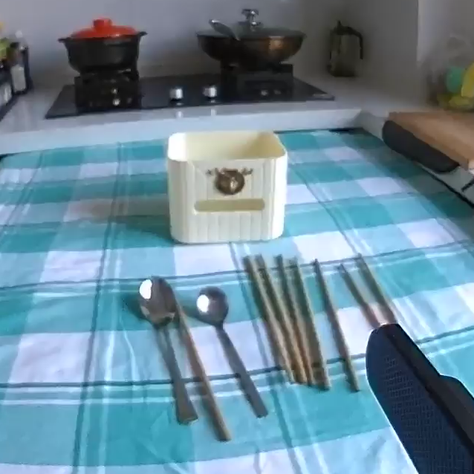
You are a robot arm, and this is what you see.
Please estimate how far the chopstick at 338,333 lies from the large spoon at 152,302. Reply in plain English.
The direct distance between the chopstick at 338,333 and the large spoon at 152,302 works out to 20.9 cm.
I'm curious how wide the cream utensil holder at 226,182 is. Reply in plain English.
Width-wise, the cream utensil holder at 226,182 comes in at 16.0 cm.
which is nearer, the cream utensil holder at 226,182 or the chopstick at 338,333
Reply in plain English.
Of the cream utensil holder at 226,182 and the chopstick at 338,333, the camera is closer to the chopstick.
